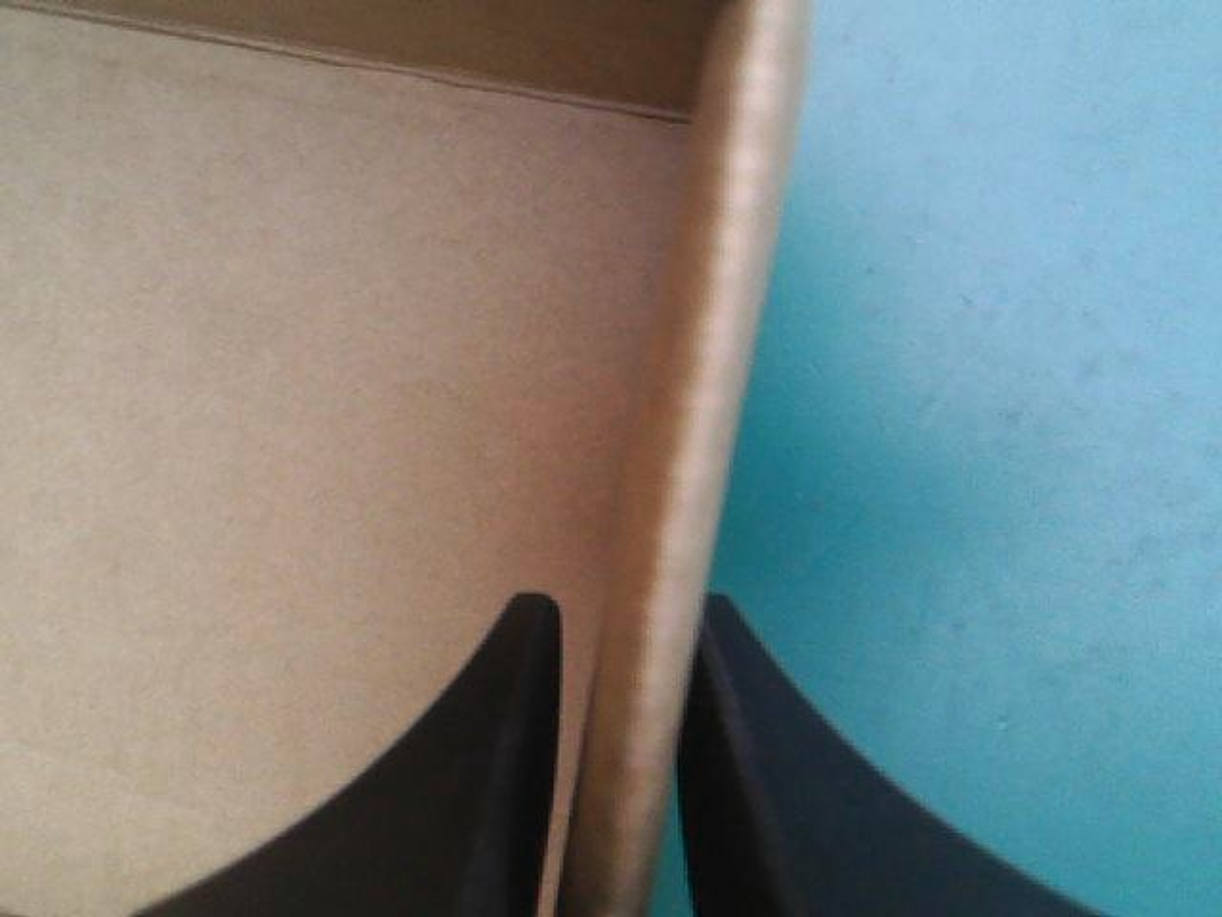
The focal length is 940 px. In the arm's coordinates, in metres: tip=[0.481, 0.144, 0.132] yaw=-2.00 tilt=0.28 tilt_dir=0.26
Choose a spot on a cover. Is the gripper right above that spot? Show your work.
Cover: pixel (421, 421)
Spot straight below the gripper: (619, 662)
Error right in the image ≈ -0.039 m
Error up in the image ≈ 0.026 m
Image right, in the arm's axes = (cos(yaw), sin(yaw)) = (cos(-2.00), sin(-2.00)) = (-0.416, -0.909)
Image up, in the arm's axes = (-sin(yaw), cos(yaw)) = (0.909, -0.416)
Move = error right × image right + error up × image up = -0.039 × (-0.416, -0.909) + 0.026 × (0.909, -0.416) = (0.040, 0.025) m
Goal = tip + move = (0.481, 0.144) + (0.040, 0.025) = (0.521, 0.169) m
Length of the move = √(0.040² + 0.025²) = 0.047 m
Lined up (within 0.02 m)? 0.047 ≥ 0.02, so no
